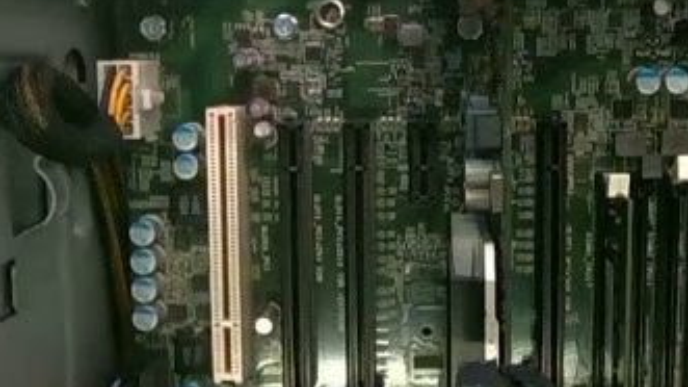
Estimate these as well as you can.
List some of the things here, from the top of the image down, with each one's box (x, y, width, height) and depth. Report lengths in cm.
white PCI slot: [206, 106, 43, 277]; 24.9 cm
blue capacitor: [170, 121, 34, 33]; 25.4 cm
blue capacitor: [173, 154, 27, 27]; 25.4 cm
blue capacitor: [129, 214, 37, 34]; 25.5 cm
blue capacitor: [131, 275, 31, 29]; 25.5 cm

